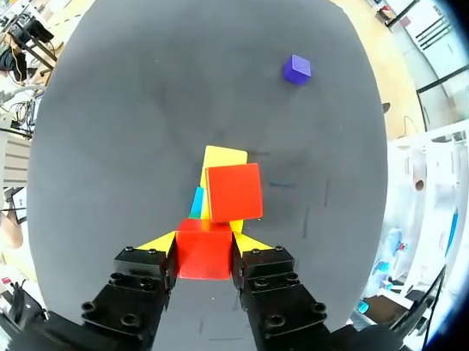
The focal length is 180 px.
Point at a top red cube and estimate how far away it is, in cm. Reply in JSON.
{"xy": [234, 193], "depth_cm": 9.6}
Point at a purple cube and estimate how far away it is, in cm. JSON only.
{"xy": [297, 67], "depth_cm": 19.9}
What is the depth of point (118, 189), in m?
0.208
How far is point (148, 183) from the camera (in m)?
0.211
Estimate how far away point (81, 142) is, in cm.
20.9
